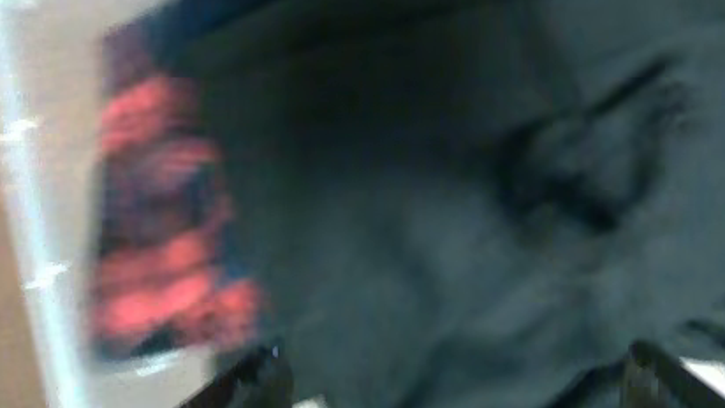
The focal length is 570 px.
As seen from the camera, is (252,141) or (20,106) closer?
(252,141)

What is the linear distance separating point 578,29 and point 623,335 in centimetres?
10.7

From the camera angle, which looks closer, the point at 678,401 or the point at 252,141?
the point at 678,401

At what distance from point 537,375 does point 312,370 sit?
7.1cm

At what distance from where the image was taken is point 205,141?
0.187 m

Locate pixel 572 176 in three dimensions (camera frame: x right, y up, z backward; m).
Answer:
(0.072, 0.009, -0.187)

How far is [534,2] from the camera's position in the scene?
0.637 feet

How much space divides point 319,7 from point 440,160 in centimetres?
6.3

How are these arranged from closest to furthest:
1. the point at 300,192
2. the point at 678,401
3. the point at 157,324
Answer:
the point at 678,401, the point at 300,192, the point at 157,324

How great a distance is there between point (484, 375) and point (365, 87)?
9.9 cm

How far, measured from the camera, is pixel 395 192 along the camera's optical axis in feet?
0.596

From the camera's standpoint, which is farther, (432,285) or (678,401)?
(432,285)

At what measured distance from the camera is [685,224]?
0.183 metres

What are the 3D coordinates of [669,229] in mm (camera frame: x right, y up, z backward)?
(105, -9, -183)

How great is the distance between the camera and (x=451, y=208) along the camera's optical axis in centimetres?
18.4

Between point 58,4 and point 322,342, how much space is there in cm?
19.1

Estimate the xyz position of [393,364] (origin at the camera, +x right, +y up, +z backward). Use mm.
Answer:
(10, -50, -181)

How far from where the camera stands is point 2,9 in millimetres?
227

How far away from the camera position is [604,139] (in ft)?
0.610

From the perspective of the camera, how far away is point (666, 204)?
183 mm

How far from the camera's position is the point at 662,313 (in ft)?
0.602

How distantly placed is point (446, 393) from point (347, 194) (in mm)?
69

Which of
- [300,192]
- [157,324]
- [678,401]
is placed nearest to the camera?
[678,401]
